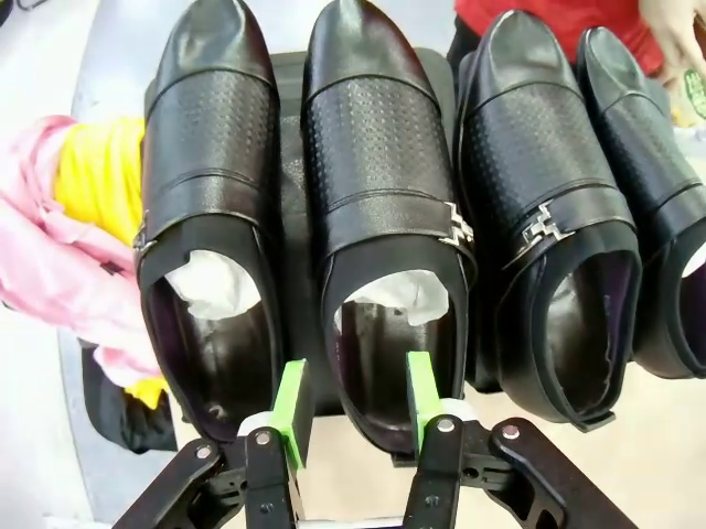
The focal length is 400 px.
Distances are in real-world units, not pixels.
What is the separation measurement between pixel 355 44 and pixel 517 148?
107 millimetres

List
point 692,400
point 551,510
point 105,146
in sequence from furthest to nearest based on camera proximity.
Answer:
1. point 105,146
2. point 692,400
3. point 551,510

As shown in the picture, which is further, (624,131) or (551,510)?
(624,131)

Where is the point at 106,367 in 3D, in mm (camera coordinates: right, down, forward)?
(-483, 186, 652)

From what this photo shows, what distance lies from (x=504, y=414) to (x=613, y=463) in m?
0.17

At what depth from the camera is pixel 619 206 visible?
176 mm

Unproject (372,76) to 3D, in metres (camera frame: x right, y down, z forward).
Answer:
(0.008, -0.099, 0.188)

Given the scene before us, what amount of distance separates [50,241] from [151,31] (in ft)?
4.34

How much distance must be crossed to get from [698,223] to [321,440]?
1.095ft

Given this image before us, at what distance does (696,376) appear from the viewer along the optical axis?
0.647ft

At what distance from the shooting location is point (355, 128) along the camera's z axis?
181mm

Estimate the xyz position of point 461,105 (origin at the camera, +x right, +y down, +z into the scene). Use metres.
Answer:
(0.069, -0.109, 0.241)

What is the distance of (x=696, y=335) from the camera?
0.20 metres

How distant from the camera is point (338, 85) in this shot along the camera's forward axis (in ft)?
0.62

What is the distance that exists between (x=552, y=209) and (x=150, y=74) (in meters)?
1.61

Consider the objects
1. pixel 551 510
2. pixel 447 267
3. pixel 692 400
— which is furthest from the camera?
pixel 692 400

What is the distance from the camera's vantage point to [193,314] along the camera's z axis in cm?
21.2

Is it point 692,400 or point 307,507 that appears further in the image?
point 692,400

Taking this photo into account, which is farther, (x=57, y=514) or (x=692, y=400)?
(x=57, y=514)

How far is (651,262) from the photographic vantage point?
208 mm

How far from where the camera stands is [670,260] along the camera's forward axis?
193mm

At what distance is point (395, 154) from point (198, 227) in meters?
0.09

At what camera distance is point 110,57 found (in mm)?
1299
